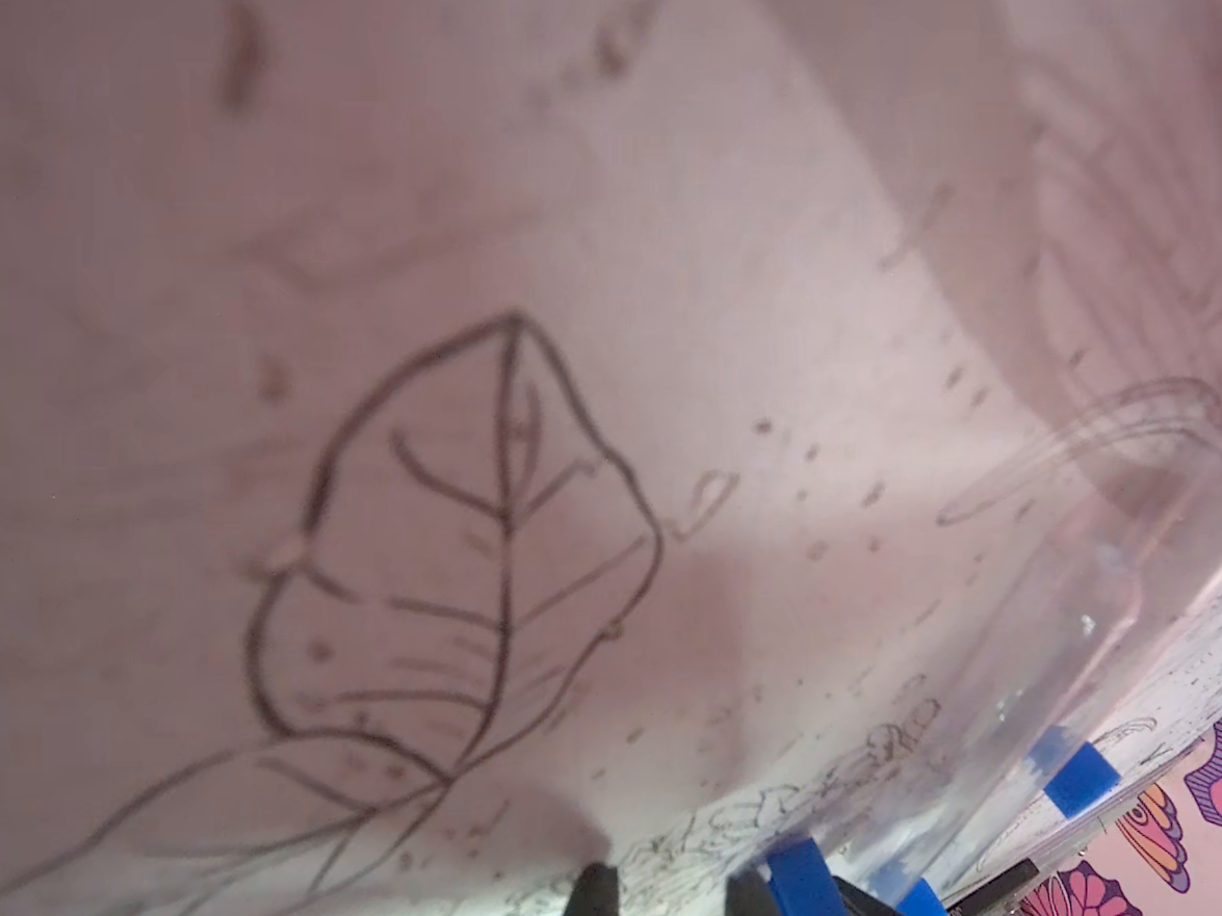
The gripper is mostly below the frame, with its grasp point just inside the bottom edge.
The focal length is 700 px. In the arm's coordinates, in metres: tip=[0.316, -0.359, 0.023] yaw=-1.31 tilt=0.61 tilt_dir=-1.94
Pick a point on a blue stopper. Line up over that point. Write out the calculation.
Blue stopper: at (802, 882)
Where the gripper would land: (649, 853)
Gap right in the picture ≈ 0.028 m
Gap up in the picture ≈ -0.039 m
Picture right, in the arm's axes = (cos(yaw), sin(yaw)) = (cos(-1.31), sin(-1.31)) = (0.258, -0.966)
Picture up, in the arm's axes = (-sin(yaw), cos(yaw)) = (0.966, 0.258)
Move = gap right × picture right + gap up × picture up = 0.028 × (0.258, -0.966) + (-0.039) × (0.966, 0.258) = (-0.030, -0.037) m
Goal = tip + move = (0.316, -0.359) + (-0.030, -0.037) = (0.286, -0.396) m
Distance to move = √((-0.030)² + (-0.037)²) = 0.048 m
Lined up to begin with (within 0.02 m)? 0.048 ≥ 0.02, so no
